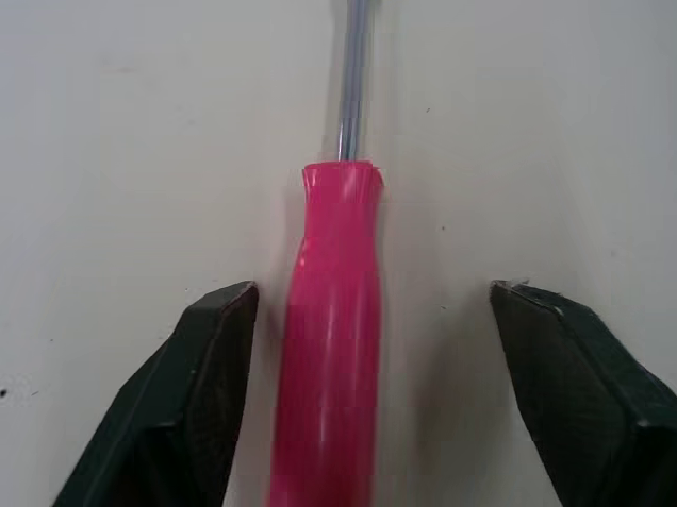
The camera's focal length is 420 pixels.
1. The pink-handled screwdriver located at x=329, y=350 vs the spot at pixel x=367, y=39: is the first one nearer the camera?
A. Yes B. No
A.
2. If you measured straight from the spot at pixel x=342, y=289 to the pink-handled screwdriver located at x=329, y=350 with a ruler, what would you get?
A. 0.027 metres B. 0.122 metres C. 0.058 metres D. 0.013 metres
D.
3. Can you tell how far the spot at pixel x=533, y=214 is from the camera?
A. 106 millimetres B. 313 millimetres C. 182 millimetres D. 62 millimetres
A.
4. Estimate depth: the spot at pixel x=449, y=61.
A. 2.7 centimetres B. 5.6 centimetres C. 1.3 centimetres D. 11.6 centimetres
D.
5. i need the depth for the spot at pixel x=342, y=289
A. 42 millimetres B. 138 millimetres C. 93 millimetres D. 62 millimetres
C.
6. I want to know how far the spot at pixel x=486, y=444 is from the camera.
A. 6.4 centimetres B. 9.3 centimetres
B.
